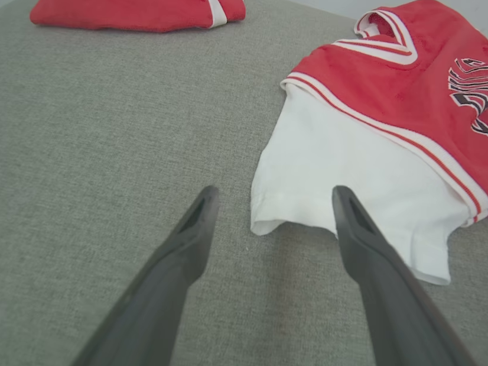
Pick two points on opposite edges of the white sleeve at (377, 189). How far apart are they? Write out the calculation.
Actual span: about 11.9 cm
Opposite edges: (261, 155), (468, 217)
Apparent span = sqrt((468 - 261)^2 + (217 - 155)^2) = 216 px
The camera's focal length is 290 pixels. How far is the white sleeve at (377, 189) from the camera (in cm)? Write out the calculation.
Distance from the camera = focal length * actual span / apparent span = 290 * 11.9 / 216 = 16.0 cm
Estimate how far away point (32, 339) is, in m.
0.108
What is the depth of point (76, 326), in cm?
11.3
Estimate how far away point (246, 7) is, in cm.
28.2
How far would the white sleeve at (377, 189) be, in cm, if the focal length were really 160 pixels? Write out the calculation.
Distance from the camera = focal length * actual span / apparent span = 160 * 11.9 / 216 = 8.8 cm
